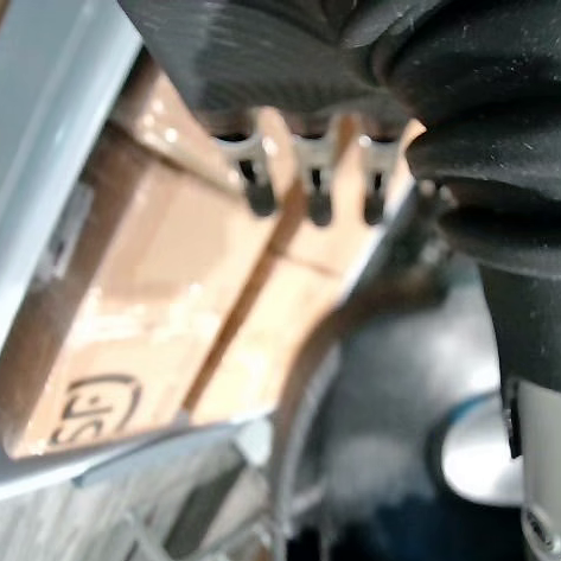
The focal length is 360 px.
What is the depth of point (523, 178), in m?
0.056
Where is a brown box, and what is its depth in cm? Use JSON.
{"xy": [106, 350], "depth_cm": 30.0}
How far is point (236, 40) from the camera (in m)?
0.074
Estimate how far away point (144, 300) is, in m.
0.302
